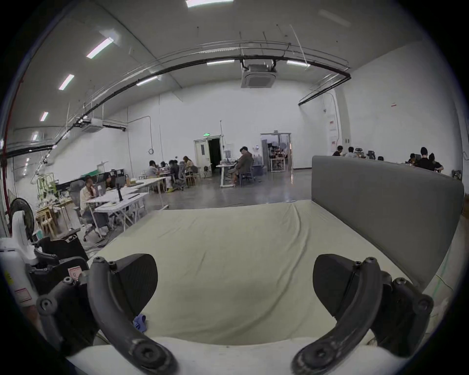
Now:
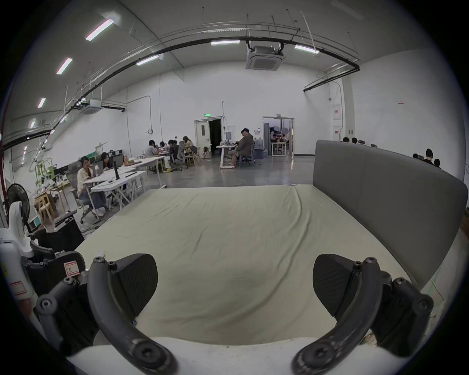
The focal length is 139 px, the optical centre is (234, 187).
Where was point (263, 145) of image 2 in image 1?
[262, 161]
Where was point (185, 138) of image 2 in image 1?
[185, 157]
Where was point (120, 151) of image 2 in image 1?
[122, 171]
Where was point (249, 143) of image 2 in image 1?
[248, 161]
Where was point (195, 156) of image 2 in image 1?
[195, 176]
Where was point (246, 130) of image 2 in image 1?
[245, 148]
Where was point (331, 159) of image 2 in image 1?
[327, 174]
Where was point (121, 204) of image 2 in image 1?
[124, 224]
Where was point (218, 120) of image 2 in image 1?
[217, 139]
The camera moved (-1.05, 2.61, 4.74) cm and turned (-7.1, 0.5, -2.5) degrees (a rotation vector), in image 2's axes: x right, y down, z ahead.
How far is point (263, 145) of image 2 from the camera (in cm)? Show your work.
Match in image 1: (262, 161)
Lens distortion: small
With the camera's turn undone = (262, 161) rotated by (7.1, -0.5, 2.5) degrees = (263, 144)
Shift in y = 144 - 145 = -1 px, too small to triangulate
Estimated depth ≈ 673.0 cm
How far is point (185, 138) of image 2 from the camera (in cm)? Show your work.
Match in image 1: (185, 157)
Lens distortion: too large to triangulate
Estimated depth ≈ 560.3 cm
